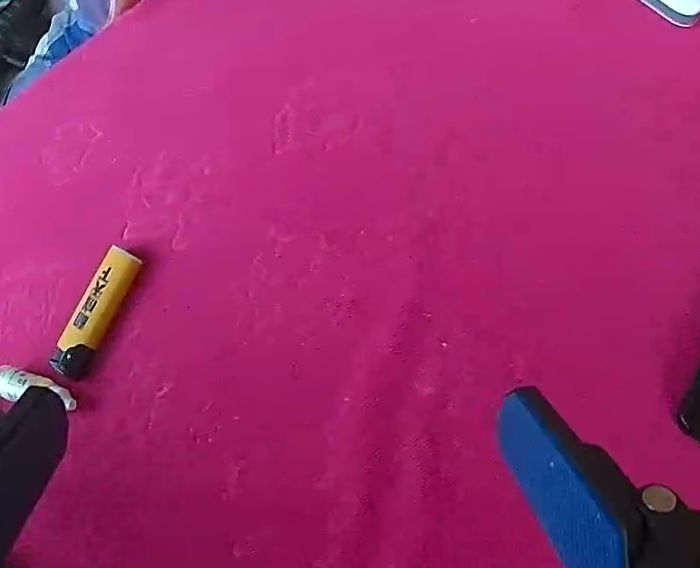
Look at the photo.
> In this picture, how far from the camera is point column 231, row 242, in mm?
That's 253 millimetres.
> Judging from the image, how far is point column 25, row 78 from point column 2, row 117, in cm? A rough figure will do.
Roughly 9 centimetres in a straight line.
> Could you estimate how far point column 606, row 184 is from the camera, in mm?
Looks like 219 millimetres.
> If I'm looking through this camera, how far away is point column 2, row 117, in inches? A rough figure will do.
About 13 inches.
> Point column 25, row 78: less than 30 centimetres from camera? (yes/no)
No
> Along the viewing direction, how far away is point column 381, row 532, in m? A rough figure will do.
It's 0.20 metres away.
